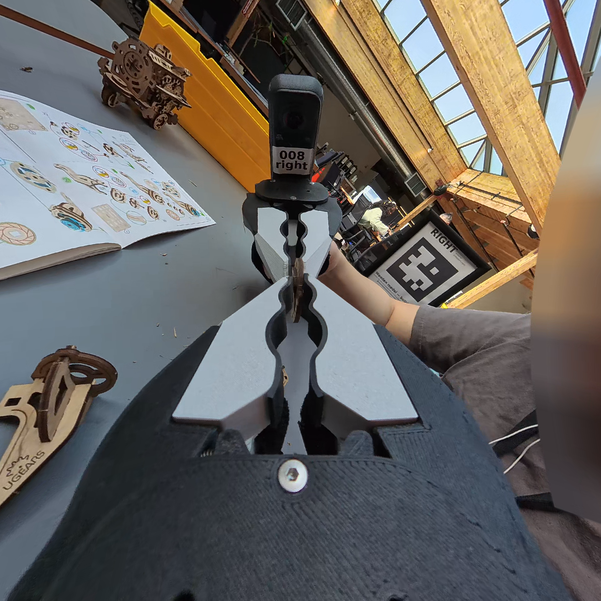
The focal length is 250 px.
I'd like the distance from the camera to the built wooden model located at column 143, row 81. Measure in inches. It's 11.8 inches away.
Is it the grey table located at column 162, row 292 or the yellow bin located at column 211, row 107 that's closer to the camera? The grey table is nearer.
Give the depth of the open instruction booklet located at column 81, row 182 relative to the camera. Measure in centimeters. 19.3 centimeters.
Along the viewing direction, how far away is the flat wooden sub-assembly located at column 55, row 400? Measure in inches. Estimated at 3.8 inches.
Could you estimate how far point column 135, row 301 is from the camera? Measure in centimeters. 17.4 centimeters.
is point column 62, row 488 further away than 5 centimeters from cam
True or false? true
